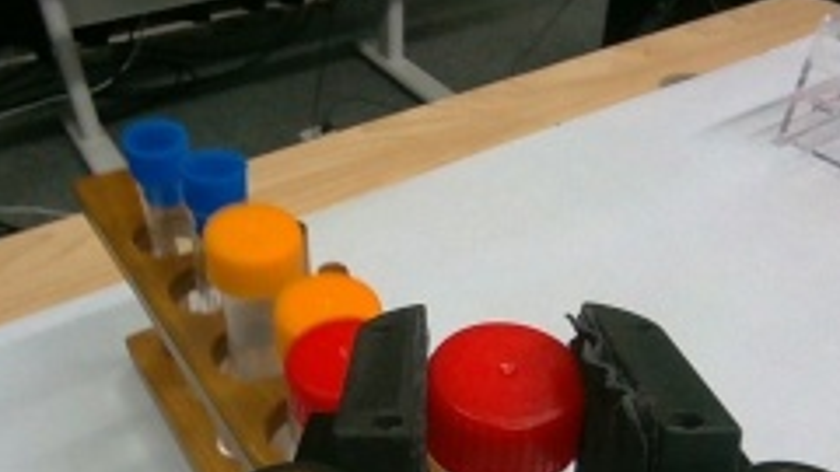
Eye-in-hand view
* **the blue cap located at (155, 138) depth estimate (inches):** 8.0
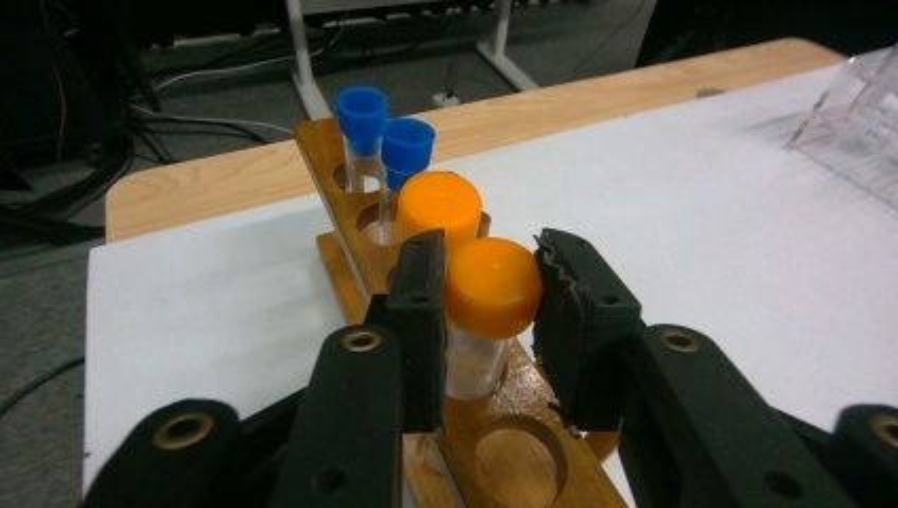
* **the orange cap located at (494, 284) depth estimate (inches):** 3.6
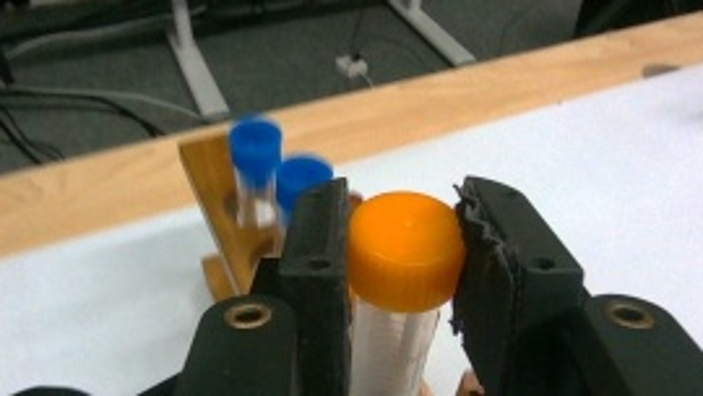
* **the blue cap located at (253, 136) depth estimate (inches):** 7.0
